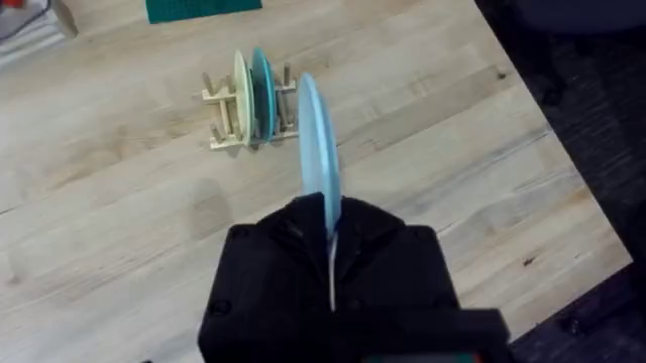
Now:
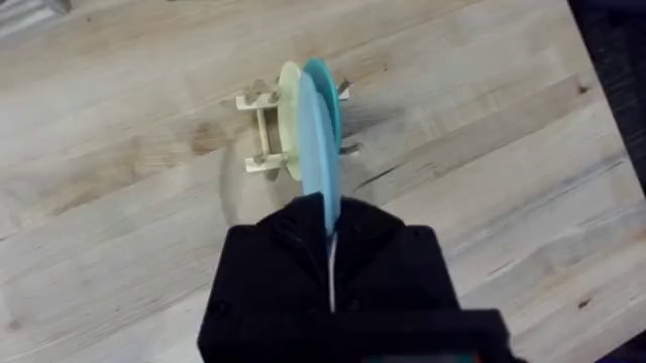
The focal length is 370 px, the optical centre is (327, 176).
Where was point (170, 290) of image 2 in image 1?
[146, 250]
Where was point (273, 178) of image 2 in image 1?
[234, 154]
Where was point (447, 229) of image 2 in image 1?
[391, 195]
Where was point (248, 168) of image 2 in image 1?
[212, 146]
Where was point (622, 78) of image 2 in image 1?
[599, 101]
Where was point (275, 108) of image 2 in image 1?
[234, 98]
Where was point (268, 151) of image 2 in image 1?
[230, 132]
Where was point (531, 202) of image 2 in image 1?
[466, 170]
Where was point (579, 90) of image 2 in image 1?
[499, 76]
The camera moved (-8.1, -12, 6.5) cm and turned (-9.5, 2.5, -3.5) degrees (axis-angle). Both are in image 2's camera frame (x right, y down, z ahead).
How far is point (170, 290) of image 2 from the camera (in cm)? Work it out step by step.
Match in image 1: (146, 250)
Lens distortion: small
Corrected for the turn = (146, 250) rotated by (9.5, -2.5, 3.5) degrees = (126, 177)
Shift in y = 177 − 290 = -113 px
Pixels from centre = 177 − 176 = 1 px
Depth = (focal length × move down − pixels from centre × move ahead) / shift = (370 × (-12) − 1 × 6.5) / (-113) = (-4440 − 6.5) / (-113) = -4446.5 / (-113) = 39.3 cm
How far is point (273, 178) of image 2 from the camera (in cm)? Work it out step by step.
Match in image 1: (234, 154)
Lens distortion: small
Corrected for the turn = (234, 154) rotated by (9.5, -2.5, 3.5) degrees = (217, 84)
Shift in y = 84 − 178 = -94 px
Pixels from centre = 84 − 176 = -92 px
Depth = (focal length × move down − pixels from centre × move ahead) / shift = (370 × (-12) − (-92) × 6.5) / (-94) = (-4440 − (-598)) / (-94) = -3842 / (-94) = 40.9 cm
